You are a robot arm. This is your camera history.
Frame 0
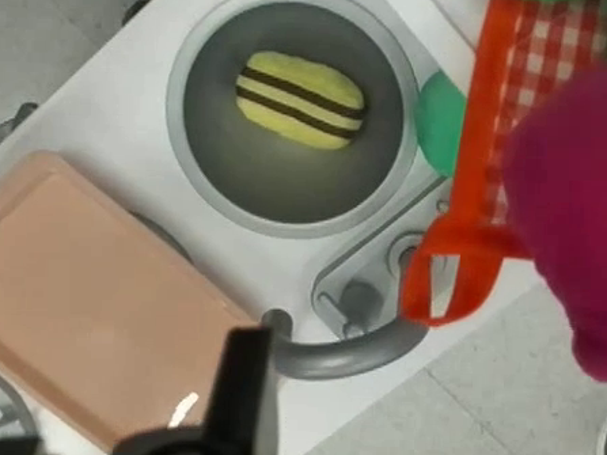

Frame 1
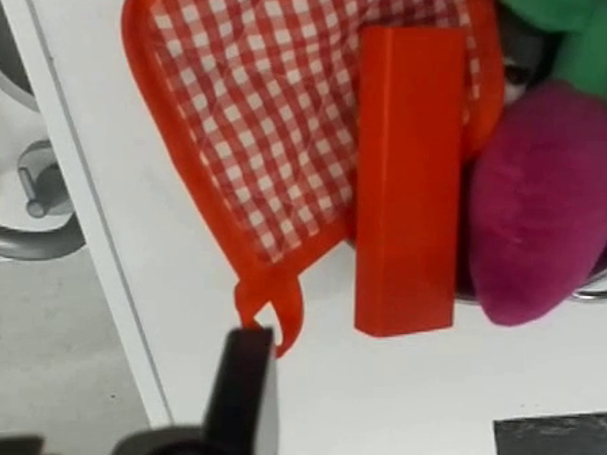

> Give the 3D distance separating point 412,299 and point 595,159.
Around 6.8 cm
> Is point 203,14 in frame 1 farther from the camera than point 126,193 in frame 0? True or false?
False
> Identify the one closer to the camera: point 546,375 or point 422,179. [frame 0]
Point 422,179
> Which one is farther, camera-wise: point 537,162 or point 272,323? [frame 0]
Point 272,323
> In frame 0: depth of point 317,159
Around 65.9 cm
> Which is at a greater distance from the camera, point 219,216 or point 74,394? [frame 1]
Point 74,394
